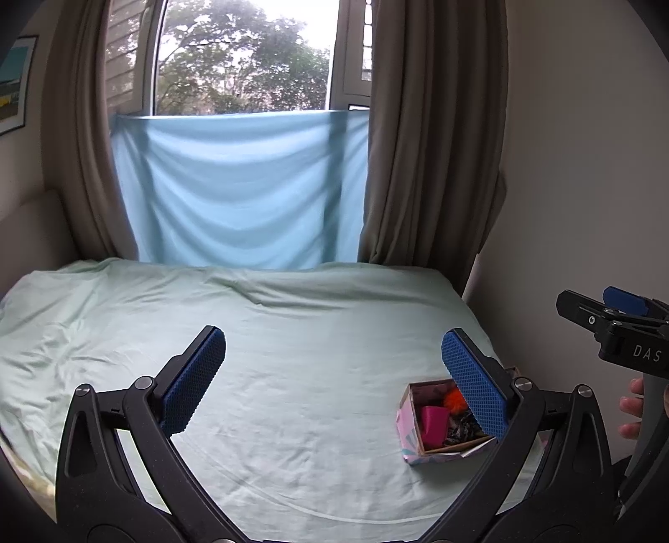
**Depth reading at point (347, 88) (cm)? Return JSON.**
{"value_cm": 89.3}

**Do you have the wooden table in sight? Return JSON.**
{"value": false}

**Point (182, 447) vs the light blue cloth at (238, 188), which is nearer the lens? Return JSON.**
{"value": "point (182, 447)"}

